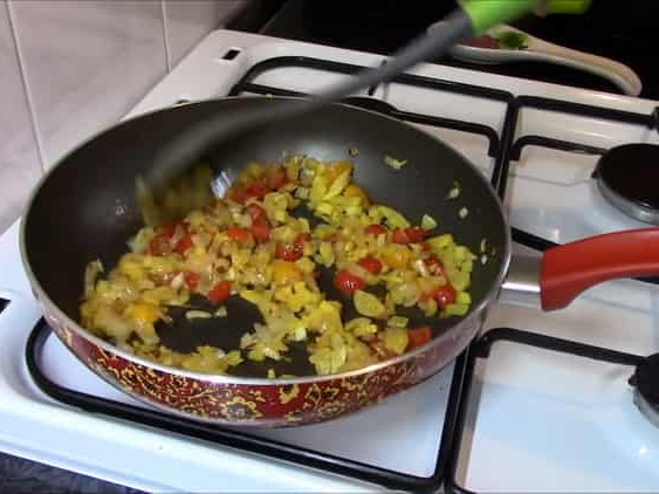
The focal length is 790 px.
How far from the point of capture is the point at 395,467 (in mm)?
506

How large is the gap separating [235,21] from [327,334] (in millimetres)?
551

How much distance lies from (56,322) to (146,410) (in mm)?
80

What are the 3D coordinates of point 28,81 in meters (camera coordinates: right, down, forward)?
(-0.24, -0.13, 0.65)

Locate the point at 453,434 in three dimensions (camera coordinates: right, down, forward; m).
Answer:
(0.08, 0.12, 0.50)

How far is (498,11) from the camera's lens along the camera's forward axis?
1.54ft

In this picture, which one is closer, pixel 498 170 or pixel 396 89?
pixel 498 170

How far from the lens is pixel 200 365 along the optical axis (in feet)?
1.84

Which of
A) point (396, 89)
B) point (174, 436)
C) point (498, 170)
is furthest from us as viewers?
point (396, 89)

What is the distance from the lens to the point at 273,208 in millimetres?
707

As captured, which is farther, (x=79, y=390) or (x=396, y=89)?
(x=396, y=89)

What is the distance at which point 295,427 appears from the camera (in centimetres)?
52

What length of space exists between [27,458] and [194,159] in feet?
0.80

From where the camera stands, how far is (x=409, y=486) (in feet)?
1.55

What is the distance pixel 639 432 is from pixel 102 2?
1.89 feet

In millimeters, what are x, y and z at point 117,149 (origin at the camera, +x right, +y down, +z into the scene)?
(-182, -84, 686)

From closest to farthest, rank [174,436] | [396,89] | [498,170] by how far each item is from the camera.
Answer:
1. [174,436]
2. [498,170]
3. [396,89]

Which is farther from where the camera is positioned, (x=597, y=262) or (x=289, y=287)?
(x=289, y=287)

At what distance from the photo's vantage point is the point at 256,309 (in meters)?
0.63

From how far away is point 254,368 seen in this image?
582 mm

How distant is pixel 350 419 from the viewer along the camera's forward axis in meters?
0.54

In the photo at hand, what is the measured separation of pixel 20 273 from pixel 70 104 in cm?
18

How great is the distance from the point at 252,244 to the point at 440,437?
0.81ft
